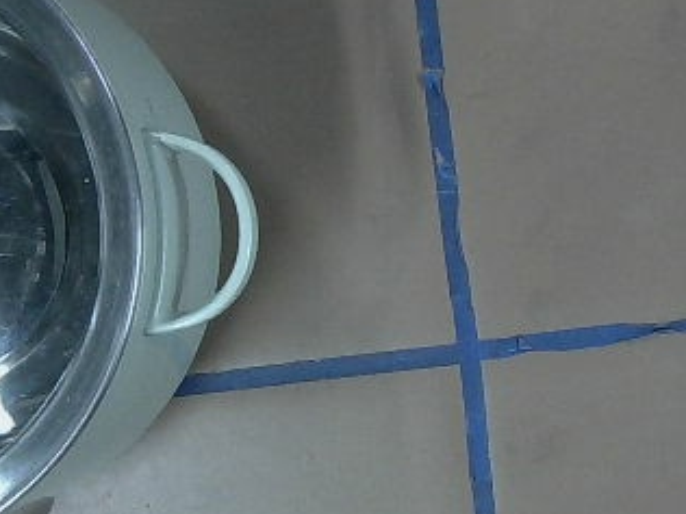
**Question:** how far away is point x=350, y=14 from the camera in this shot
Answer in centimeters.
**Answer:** 47.4 centimeters

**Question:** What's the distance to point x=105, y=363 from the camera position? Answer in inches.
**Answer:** 13.9 inches

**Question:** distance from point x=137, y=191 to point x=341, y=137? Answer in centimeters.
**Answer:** 14.5 centimeters

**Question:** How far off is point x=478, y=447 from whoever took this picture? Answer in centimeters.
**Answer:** 47.1 centimeters

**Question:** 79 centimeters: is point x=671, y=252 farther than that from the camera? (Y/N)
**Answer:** N

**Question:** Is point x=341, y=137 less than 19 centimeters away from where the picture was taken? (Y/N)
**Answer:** N

